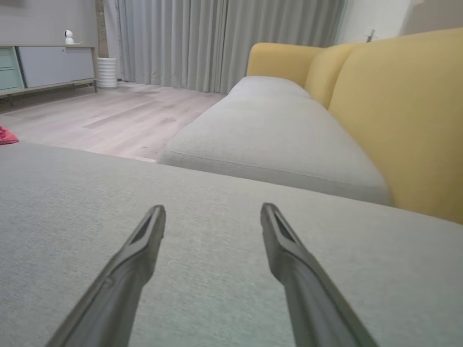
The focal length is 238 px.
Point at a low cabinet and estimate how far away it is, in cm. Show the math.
Location: (7, 68)
Edge pixels: (13, 45), (19, 93)
Size in the image = sqrt((19 - 13)^2 + (93 - 45)^2) = 48 px
Physical size ≈ 36.6 cm
Distance from the camera = focal length * physical size / size in the image = 238 * 36.6 / 48 = 181.5 cm
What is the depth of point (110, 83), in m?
3.129
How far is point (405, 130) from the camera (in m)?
0.570
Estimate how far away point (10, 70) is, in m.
1.834
